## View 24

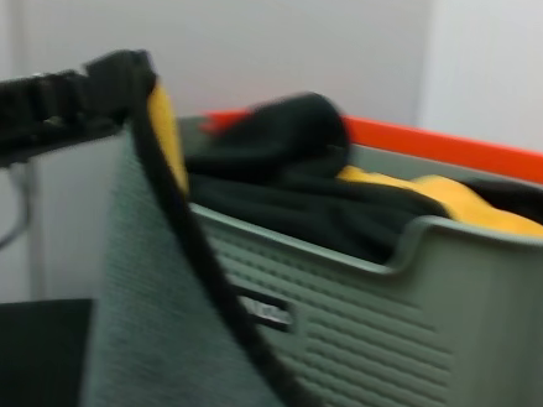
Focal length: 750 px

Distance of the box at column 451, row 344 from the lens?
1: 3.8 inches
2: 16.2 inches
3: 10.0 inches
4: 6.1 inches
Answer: 2
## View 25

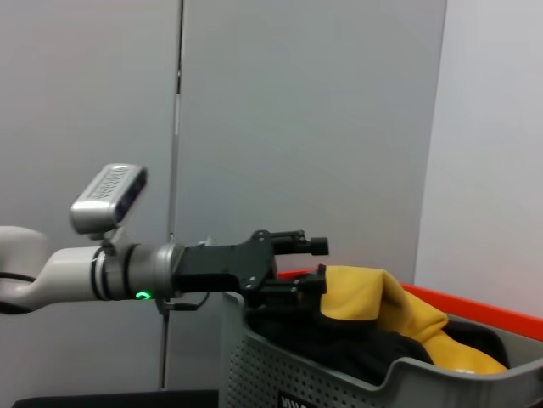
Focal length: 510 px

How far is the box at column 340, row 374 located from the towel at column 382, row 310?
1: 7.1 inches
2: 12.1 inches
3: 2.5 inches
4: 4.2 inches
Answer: 4
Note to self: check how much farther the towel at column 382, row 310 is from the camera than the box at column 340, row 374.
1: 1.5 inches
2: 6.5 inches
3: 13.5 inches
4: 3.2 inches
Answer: 4
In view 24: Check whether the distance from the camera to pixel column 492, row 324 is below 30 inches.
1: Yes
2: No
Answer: 1
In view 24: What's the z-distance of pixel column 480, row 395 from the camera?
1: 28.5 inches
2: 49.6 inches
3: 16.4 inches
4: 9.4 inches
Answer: 3
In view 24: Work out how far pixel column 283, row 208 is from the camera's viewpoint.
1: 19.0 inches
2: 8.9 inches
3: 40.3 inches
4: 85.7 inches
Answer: 1
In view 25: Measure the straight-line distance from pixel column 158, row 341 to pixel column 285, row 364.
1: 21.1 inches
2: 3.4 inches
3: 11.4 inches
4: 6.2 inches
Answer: 3
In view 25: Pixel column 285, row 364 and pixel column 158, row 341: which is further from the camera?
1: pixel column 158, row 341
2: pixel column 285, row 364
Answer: 1
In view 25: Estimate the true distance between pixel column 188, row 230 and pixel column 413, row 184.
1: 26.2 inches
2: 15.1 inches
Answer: 2
